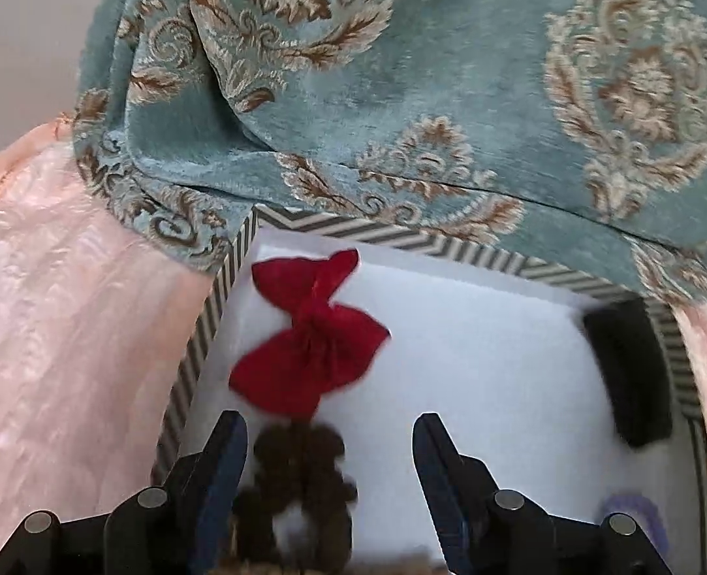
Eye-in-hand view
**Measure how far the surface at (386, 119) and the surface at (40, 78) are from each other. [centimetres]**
37.6

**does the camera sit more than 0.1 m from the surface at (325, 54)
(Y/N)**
Y

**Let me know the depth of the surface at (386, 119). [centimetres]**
29.3

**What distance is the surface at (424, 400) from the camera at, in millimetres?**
213

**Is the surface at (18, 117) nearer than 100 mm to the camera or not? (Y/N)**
N

